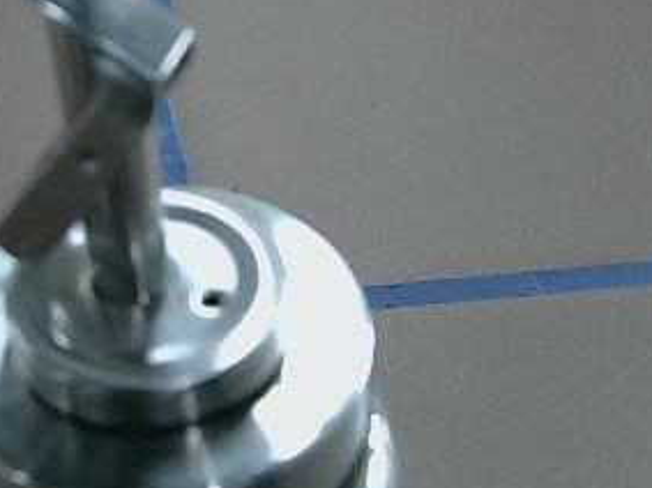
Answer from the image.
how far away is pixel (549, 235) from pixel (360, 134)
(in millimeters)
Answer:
About 82 millimeters
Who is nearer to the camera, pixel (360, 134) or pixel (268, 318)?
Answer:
Pixel (268, 318)
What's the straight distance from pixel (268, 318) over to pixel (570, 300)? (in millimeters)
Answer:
About 224 millimeters
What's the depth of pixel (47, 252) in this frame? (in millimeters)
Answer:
About 149 millimeters
